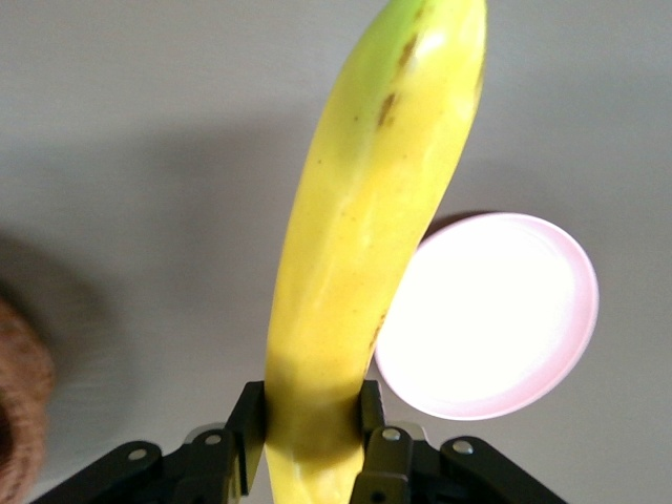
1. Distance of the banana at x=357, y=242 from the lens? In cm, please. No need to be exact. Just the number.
11
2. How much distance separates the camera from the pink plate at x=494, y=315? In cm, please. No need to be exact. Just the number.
36
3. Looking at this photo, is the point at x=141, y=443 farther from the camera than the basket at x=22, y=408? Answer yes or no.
no
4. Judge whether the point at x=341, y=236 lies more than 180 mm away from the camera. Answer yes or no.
no
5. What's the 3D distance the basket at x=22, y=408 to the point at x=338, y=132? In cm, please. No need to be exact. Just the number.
30
